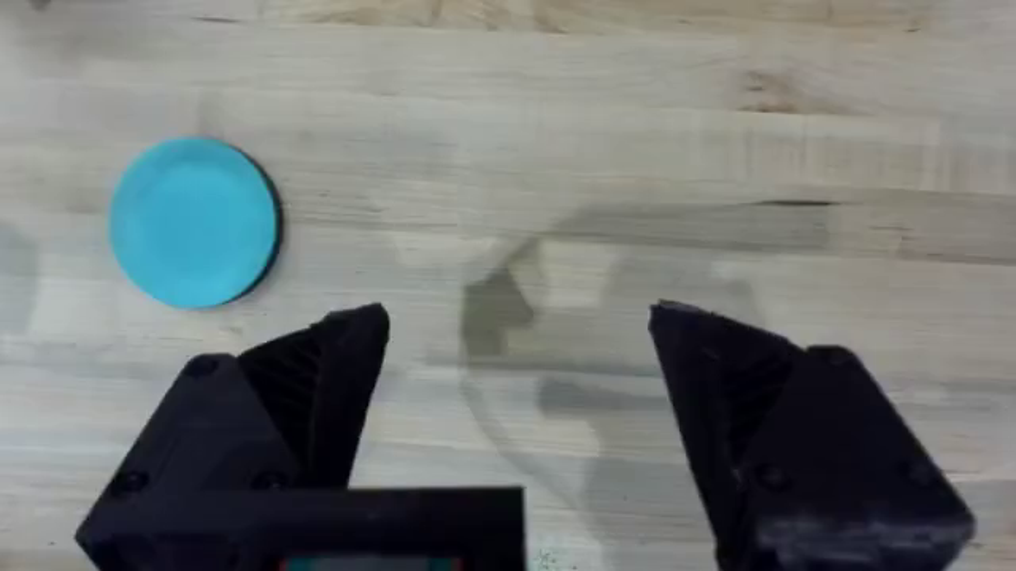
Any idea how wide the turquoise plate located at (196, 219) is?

4.7 in

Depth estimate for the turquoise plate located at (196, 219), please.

15.5 in

